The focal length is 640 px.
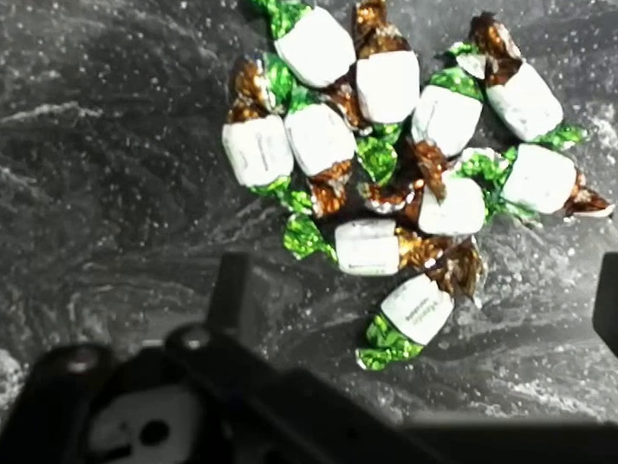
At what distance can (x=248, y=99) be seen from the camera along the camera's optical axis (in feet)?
0.673

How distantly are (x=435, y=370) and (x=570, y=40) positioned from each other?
0.426 feet

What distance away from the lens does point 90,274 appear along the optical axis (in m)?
0.233

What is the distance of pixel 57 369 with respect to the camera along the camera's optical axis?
0.104 metres

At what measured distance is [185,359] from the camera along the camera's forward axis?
0.110m

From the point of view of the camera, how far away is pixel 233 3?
20.4 cm

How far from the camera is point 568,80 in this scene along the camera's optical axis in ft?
0.706

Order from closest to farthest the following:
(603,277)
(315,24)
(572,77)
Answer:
(603,277), (315,24), (572,77)

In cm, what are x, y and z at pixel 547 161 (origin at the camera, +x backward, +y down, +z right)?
(-21.1, -2.3, 7.9)

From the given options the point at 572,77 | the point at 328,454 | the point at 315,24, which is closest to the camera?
the point at 328,454

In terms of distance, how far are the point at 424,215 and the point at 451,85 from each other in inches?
1.72

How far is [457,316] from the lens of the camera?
0.796 ft

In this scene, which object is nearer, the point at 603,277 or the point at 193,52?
the point at 603,277

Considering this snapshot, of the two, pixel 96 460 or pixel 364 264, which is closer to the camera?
pixel 96 460

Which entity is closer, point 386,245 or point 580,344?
point 386,245

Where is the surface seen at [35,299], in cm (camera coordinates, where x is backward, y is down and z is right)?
(-23.6, 2.5, -10.1)

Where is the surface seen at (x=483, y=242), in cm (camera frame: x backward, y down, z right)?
(-23.3, 0.4, 6.4)

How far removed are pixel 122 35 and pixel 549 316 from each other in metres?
0.184

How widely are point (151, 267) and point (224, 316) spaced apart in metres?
0.115

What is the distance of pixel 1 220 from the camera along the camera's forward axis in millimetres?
226

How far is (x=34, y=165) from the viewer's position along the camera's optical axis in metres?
0.219

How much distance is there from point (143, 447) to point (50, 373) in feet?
0.075

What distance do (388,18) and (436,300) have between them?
0.321 ft
